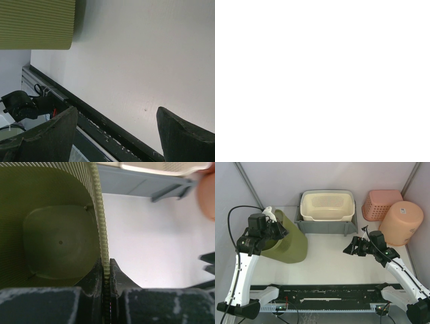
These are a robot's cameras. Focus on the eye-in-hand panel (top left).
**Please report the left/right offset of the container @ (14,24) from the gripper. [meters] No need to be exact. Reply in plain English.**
In the left-right direction, the container @ (14,24) is displaced from the claw by 0.20 m left.

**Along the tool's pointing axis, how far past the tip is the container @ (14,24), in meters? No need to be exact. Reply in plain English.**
Only counting the approach direction, the container @ (14,24) is forward of the fingertip plane by 0.22 m.

